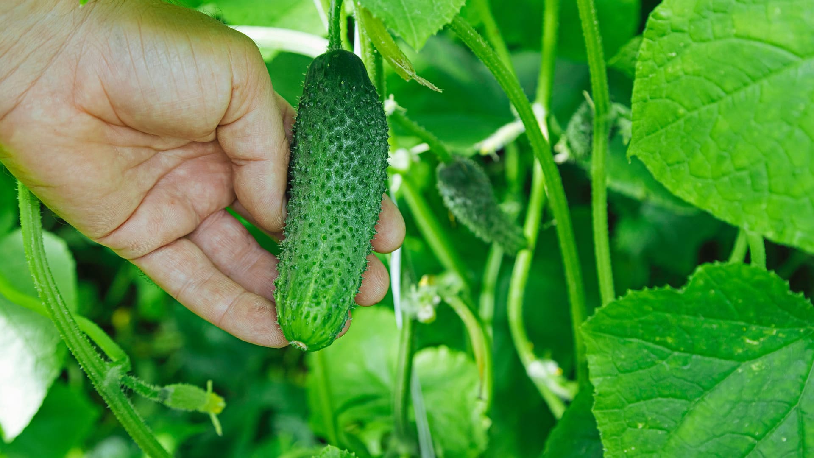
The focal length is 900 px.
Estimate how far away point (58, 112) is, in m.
0.321
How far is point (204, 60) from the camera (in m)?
0.322
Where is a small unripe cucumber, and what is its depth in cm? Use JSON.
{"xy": [330, 199], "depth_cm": 30.6}
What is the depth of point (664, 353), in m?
0.312
